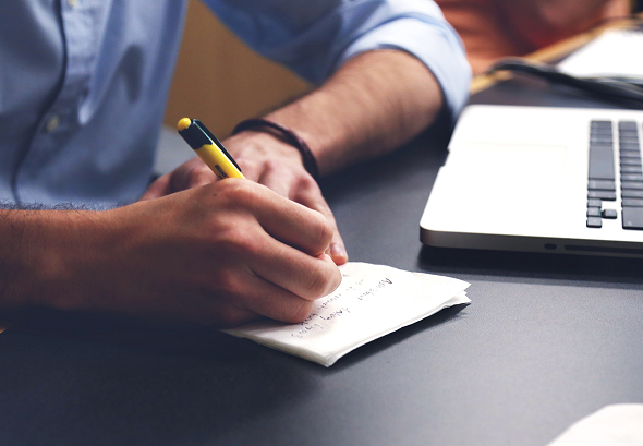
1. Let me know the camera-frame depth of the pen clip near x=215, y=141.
Roughly 51.7 centimeters.
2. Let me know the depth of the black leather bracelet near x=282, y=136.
Roughly 69.2 centimeters.
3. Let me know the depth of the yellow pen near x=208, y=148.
Roughly 51.5 centimeters.
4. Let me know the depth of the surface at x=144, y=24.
Roughly 81.4 centimeters.
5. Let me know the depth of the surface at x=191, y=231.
Roughly 49.2 centimeters.
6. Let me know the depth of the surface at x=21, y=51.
Roughly 70.2 centimeters.
